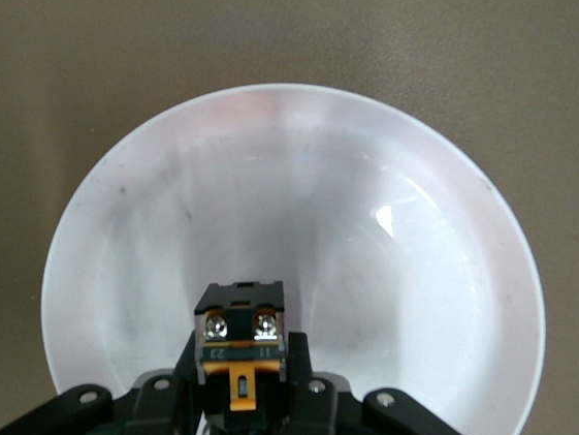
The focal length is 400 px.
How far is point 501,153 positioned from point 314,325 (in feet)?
0.317

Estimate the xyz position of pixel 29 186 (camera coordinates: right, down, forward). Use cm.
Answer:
(-10.8, -1.3, 16.1)

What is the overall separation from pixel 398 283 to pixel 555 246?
61mm

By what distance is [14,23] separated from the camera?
0.490 ft

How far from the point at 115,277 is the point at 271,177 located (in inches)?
2.99

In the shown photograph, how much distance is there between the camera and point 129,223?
15.5 centimetres

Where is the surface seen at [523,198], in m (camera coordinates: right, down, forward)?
(0.088, -0.007, 0.151)

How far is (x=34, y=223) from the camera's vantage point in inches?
6.48

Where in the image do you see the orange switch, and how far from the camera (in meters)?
(243, 344), 0.125 meters

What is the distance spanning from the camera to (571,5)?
13.8 cm

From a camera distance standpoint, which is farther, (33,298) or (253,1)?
(33,298)

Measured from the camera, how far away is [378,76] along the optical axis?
14.6cm

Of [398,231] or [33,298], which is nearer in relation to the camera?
[398,231]

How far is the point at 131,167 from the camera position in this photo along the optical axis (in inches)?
5.73

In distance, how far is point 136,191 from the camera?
0.494 feet

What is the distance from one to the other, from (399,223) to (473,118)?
0.153 ft

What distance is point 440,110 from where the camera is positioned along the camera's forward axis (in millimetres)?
147

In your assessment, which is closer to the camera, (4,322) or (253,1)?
(253,1)
